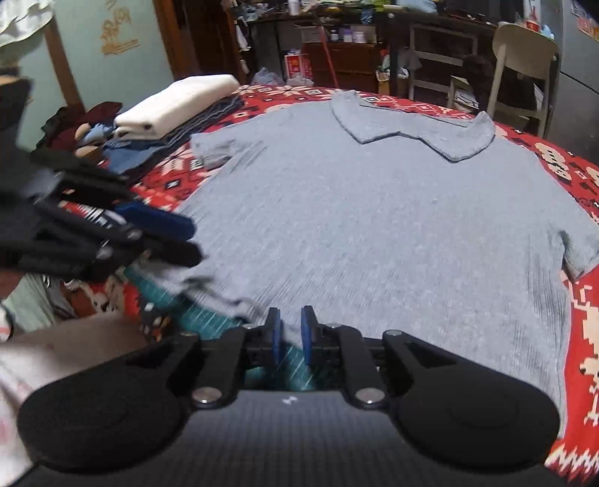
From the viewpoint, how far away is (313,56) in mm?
1589

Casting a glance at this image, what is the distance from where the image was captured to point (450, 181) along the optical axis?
25.3cm

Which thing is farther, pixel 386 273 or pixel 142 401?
pixel 386 273

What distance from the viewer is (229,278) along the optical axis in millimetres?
204

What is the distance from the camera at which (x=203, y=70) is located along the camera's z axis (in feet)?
7.852

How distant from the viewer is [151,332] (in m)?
0.193

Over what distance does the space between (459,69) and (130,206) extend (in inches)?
76.46

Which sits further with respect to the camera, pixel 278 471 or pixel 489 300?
pixel 489 300

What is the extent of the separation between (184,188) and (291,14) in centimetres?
192.5

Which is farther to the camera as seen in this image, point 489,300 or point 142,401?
point 489,300

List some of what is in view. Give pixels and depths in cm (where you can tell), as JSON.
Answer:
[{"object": "red patterned cloth", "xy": [584, 337]}, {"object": "green cutting mat", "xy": [209, 318], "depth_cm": 18.5}]

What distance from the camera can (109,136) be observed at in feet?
3.298

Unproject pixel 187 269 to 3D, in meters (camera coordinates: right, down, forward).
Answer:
(-0.082, 0.019, 0.214)

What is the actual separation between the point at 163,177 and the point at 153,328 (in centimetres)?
22.7

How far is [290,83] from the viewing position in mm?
1756

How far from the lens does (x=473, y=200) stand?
0.749 feet

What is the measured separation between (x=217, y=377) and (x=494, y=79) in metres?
1.097

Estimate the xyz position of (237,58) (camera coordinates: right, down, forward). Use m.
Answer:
(-0.388, -1.420, 1.728)
